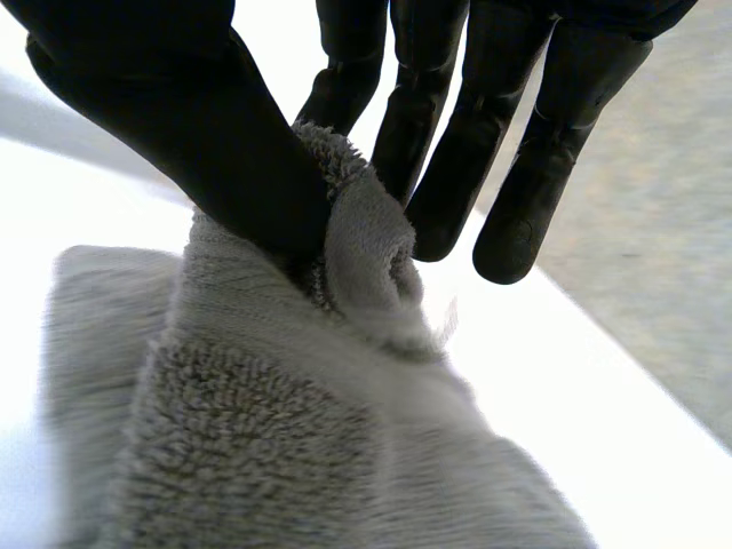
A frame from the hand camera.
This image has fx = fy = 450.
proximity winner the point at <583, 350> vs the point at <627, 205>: The point at <583, 350>
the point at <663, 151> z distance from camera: 597 mm
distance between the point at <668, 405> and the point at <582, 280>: 198 mm
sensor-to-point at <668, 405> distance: 517 mm
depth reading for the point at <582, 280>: 651 mm
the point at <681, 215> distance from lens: 570 mm
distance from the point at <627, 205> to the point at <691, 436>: 304 mm
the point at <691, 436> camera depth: 480 mm
